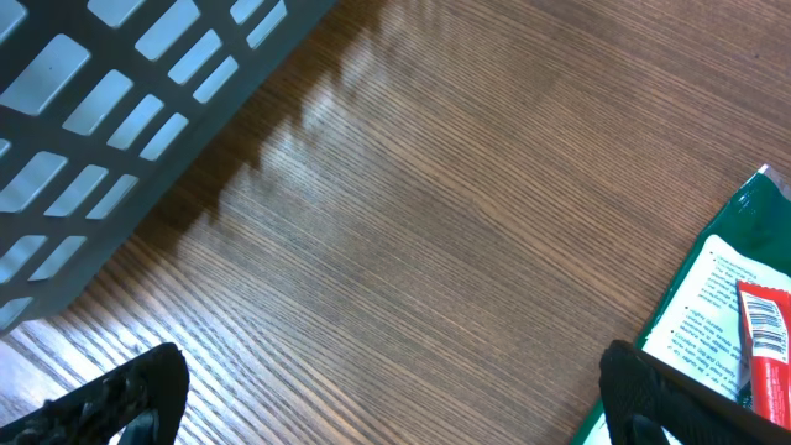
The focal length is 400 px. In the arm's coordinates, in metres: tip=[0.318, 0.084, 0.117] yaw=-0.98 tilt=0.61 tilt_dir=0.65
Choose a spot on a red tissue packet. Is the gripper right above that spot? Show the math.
Red tissue packet: at (764, 303)
Spot straight below the gripper: (404, 320)
Gap right in the picture ≈ 0.182 m
Gap up in the picture ≈ 0.011 m
Picture right, in the arm's axes = (cos(yaw), sin(yaw)) = (cos(-0.98), sin(-0.98)) = (0.557, -0.830)
Picture up, in the arm's axes = (-sin(yaw), cos(yaw)) = (0.830, 0.557)
Move = gap right × picture right + gap up × picture up = 0.182 × (0.557, -0.830) + 0.011 × (0.830, 0.557) = (0.111, -0.145) m
New position = tip + move = (0.318, 0.084) + (0.111, -0.145) = (0.429, -0.061) m
Length of the move = √(0.111² + (-0.145)²) = 0.183 m
Lined up (within 0.02 m)? 0.183 ≥ 0.02, so no
